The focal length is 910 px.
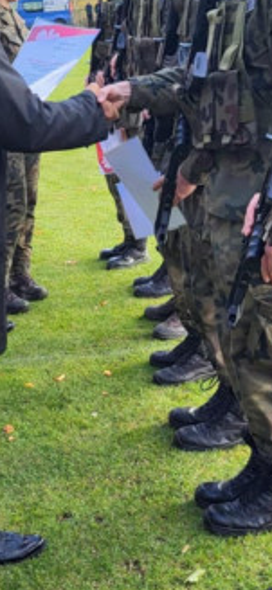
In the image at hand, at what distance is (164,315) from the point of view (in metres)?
6.40

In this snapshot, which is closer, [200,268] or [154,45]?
[200,268]

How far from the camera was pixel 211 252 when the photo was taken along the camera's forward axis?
413cm

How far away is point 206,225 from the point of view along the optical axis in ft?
13.2

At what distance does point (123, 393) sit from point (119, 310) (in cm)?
162

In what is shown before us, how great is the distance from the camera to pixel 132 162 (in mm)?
3922

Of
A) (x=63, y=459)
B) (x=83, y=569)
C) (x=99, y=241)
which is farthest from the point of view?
(x=99, y=241)

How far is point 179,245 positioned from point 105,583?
2044 mm

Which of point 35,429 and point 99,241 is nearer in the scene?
point 35,429

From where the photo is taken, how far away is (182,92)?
3.88 meters

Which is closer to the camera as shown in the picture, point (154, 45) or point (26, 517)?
point (26, 517)

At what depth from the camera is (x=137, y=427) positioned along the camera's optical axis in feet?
15.6

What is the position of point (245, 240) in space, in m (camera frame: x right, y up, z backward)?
(0.39, 0.20, -3.28)

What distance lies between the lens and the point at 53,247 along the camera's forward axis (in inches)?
347

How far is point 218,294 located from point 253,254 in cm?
70

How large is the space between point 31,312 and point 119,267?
1.29 meters

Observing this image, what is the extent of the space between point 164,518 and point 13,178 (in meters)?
3.29

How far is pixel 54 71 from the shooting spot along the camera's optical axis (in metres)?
4.16

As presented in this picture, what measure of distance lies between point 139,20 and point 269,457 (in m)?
3.52

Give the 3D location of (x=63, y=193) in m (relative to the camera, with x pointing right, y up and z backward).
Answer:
(-0.93, 1.31, -11.63)

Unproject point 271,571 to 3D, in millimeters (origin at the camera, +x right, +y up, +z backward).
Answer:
(505, -1037, -3489)

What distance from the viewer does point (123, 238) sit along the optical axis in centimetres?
902

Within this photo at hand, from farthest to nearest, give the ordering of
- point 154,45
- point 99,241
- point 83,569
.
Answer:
point 99,241 > point 154,45 > point 83,569
